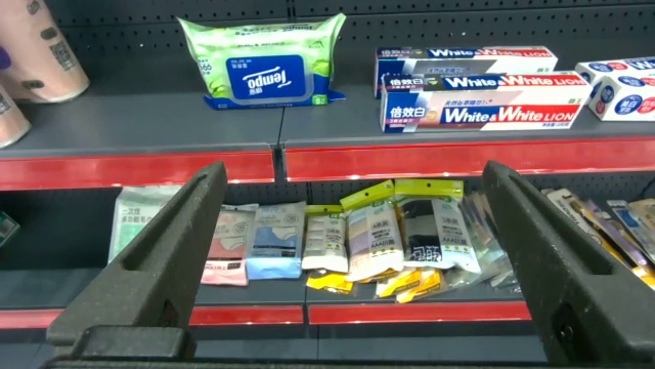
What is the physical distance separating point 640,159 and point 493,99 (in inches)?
8.05

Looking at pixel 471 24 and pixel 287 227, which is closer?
pixel 471 24

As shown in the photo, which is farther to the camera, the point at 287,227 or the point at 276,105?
the point at 287,227

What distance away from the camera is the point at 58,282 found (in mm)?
754

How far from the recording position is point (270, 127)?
41.7 cm

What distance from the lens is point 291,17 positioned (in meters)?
0.568

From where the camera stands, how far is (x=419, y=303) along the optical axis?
2.175 ft

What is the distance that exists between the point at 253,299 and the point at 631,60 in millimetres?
726

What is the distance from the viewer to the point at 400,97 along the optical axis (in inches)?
14.18

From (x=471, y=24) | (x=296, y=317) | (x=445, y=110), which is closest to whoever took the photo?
(x=445, y=110)

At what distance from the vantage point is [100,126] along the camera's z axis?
1.428ft

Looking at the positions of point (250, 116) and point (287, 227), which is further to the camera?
point (287, 227)

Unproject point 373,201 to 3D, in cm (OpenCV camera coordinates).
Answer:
(10.6, 4.1, 78.8)

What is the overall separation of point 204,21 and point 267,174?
0.350 metres

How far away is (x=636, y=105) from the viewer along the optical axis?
15.47 inches

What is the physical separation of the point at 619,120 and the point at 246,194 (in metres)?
0.704

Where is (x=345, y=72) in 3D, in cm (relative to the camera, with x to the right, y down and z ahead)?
(2.7, -17.5, 52.7)

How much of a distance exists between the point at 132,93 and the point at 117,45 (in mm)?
166

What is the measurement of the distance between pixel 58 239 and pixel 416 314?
0.871 m

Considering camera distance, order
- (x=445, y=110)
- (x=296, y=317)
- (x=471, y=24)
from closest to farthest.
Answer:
(x=445, y=110) → (x=471, y=24) → (x=296, y=317)

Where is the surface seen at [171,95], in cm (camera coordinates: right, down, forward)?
(-23.0, -12.9, 48.9)

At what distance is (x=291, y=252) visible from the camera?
0.724 meters

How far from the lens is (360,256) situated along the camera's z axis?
697 mm
